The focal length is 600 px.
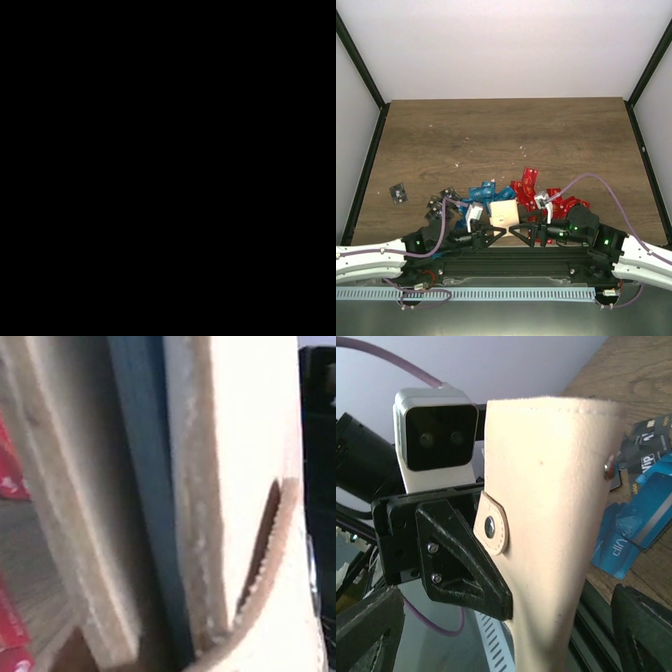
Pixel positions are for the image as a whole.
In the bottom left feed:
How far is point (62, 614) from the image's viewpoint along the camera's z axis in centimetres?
34.8

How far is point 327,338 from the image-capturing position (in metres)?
0.65

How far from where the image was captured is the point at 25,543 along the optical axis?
364 millimetres

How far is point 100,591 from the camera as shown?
47 millimetres

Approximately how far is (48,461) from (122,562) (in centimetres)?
1.0

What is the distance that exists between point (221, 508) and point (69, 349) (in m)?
0.02

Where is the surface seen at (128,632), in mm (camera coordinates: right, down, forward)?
(-3, 10, 48)

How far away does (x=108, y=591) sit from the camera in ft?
0.15

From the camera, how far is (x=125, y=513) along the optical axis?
0.05 m

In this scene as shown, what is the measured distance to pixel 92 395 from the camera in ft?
0.15

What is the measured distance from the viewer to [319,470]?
0.17m

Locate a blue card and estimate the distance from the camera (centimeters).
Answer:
(131, 347), 4.8 centimeters

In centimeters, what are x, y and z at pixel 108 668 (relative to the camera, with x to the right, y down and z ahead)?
(-0.5, 1.3, 4.9)
